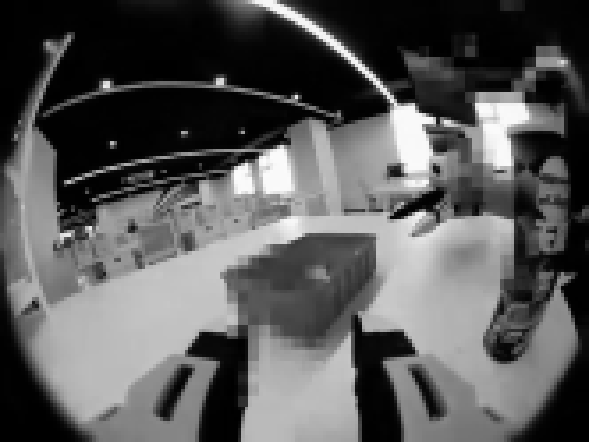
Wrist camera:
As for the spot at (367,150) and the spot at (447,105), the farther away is the spot at (367,150).
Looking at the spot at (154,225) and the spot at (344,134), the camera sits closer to the spot at (154,225).
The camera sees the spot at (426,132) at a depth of 0.767 m.
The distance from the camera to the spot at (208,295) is 0.368 m.
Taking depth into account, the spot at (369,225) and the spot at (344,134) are 4.740 m apart.
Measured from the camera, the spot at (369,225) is 0.713 m away.
